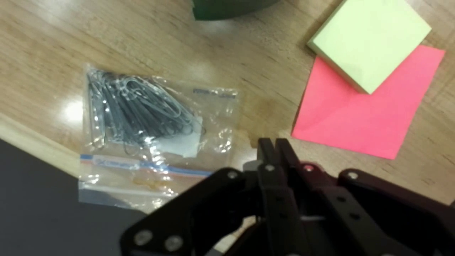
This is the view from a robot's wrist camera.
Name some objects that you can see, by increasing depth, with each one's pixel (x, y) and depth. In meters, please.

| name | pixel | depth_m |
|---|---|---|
| yellow sticky note pad | [364, 41] | 0.156 |
| pink sticky note | [331, 113] | 0.179 |
| clear plastic zip bag | [148, 140] | 0.187 |

